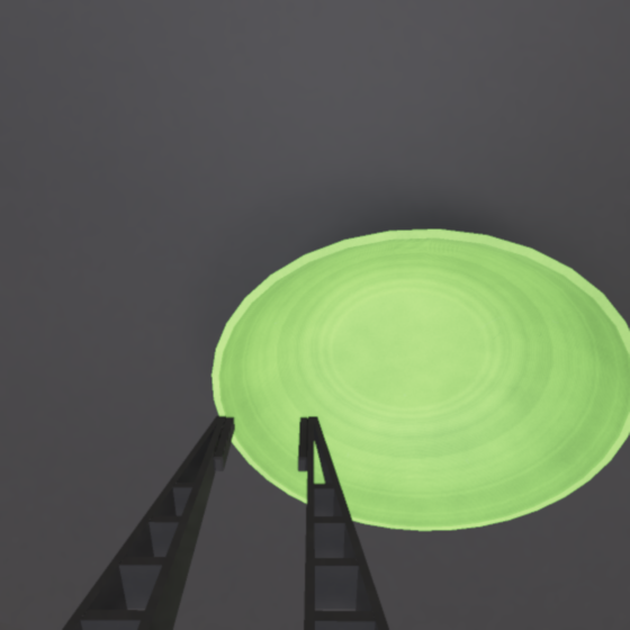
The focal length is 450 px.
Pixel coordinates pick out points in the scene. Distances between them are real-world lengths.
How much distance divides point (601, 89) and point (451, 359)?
0.128 m

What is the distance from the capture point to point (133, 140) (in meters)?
0.191

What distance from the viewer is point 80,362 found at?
0.900 ft

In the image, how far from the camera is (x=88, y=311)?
0.250 metres

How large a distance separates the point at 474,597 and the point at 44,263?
40.0cm

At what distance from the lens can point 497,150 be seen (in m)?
0.174

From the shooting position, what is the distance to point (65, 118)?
190 millimetres

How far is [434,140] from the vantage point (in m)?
0.175

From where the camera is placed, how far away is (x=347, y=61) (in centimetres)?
16.3

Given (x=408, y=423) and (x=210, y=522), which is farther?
(x=210, y=522)

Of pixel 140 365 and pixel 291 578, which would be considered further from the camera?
pixel 291 578

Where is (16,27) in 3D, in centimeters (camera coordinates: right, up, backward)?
(-11.4, 10.9, -17.2)

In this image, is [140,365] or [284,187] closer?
[284,187]

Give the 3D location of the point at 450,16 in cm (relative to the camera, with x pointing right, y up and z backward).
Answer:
(4.5, 10.0, -15.2)

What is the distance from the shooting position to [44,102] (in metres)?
0.187

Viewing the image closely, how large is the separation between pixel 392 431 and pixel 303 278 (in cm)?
11.9

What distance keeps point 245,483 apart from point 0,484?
8.48 inches
